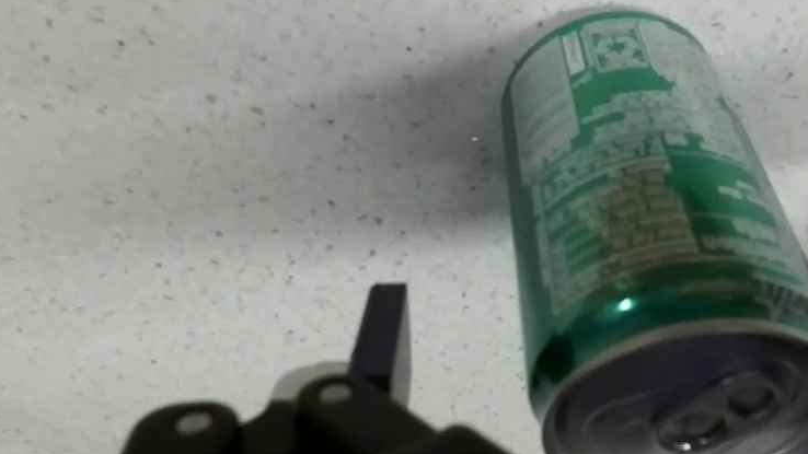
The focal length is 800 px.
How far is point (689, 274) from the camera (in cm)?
13.1
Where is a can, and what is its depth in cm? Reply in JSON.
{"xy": [654, 175], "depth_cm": 14.9}
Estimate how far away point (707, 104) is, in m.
0.17
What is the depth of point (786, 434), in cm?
14.2
